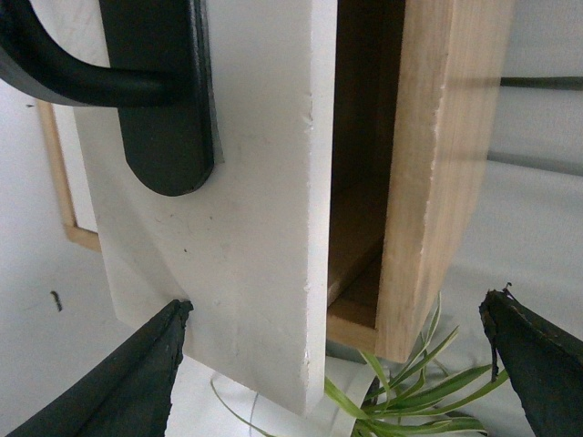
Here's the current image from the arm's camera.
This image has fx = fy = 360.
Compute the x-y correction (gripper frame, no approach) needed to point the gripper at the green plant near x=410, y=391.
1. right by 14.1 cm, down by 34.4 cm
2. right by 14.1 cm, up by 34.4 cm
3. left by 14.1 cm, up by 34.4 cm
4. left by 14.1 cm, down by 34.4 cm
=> 1
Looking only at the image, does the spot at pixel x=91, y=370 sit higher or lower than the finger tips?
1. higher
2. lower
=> 2
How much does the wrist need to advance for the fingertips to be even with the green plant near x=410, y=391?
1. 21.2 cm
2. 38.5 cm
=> 1
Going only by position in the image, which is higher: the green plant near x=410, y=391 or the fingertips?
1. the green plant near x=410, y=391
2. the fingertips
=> 2
